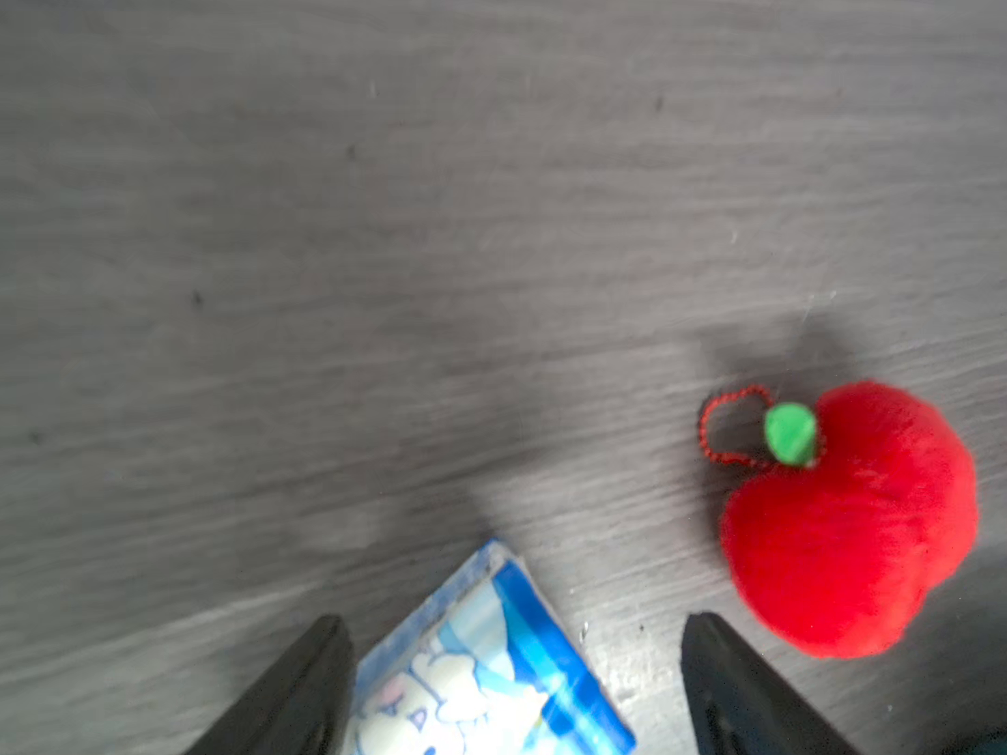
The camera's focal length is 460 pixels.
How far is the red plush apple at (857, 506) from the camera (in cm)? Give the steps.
Real span: about 7.3 cm
Opposite edges: (795, 646), (909, 392)
Apparent span = sqrt((909 - 795)^2 + (646 - 392)^2) = 278 px
Distance from the camera = focal length * real span / apparent span = 460 * 7.3 / 278 = 12.1 cm
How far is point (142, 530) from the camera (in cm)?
10.0
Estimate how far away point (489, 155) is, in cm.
11.9
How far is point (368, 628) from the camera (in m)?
0.114
